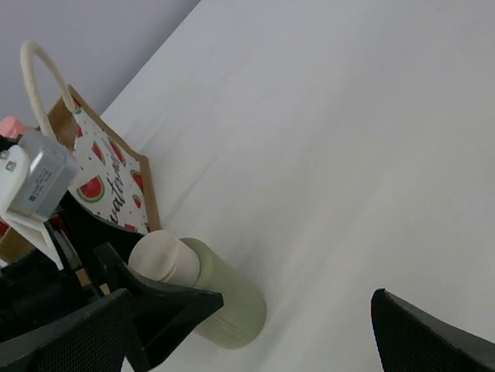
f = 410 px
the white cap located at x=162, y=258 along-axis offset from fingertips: 0.11m.
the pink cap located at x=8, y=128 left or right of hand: Left.
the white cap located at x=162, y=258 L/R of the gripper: Left.
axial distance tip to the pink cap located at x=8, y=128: 0.28m.
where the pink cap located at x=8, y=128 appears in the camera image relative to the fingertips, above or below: Above.
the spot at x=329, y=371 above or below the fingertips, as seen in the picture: Below.
